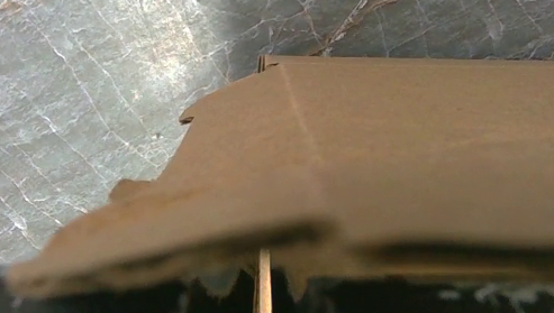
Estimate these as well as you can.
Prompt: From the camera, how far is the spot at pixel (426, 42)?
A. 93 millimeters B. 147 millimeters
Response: B

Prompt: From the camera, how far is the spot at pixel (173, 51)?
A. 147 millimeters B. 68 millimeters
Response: A

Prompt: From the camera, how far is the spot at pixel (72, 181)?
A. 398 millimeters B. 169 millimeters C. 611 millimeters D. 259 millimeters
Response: B

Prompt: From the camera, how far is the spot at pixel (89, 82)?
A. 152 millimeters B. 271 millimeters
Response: A

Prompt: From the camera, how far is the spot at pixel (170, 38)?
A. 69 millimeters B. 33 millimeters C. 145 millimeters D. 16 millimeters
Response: C

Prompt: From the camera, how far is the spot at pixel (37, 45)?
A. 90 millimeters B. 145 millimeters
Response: B

